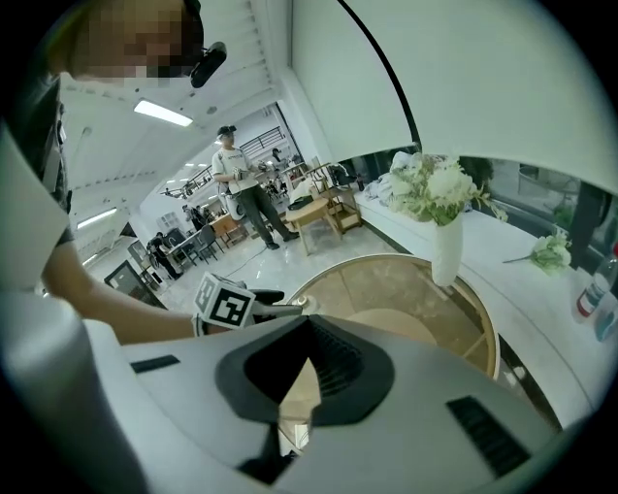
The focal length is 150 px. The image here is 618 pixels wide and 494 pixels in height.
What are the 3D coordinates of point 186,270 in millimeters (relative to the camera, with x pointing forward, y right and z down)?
(3809, -3843, 746)

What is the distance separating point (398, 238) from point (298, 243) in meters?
1.36

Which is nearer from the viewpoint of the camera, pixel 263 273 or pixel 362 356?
pixel 362 356

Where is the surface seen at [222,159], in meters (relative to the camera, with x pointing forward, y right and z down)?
(1.589, -1.137, -1.144)

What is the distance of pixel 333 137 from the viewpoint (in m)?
1.73

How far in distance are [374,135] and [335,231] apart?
3.355 feet

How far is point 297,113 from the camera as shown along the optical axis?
6.370 feet

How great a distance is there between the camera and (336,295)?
58.8 centimetres

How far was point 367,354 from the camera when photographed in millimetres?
62

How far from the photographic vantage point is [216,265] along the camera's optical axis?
2.87m

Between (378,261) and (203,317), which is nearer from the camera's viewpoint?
(203,317)

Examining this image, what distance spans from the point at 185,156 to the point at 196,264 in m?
3.01

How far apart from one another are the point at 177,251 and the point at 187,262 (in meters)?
0.50

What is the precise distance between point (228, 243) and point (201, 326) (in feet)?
13.41

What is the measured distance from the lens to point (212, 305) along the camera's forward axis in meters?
0.19

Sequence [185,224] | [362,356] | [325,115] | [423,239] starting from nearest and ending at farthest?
1. [362,356]
2. [423,239]
3. [325,115]
4. [185,224]

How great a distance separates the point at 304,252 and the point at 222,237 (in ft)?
9.75

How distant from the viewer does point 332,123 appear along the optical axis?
1517 mm

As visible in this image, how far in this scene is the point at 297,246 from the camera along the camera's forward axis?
2.03m

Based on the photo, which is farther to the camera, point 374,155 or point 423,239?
point 374,155

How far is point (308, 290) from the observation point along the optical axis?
573mm

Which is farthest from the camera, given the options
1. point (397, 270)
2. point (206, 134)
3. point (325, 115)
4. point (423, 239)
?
point (206, 134)

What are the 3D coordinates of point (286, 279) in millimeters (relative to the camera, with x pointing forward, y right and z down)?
(1510, -235, 337)
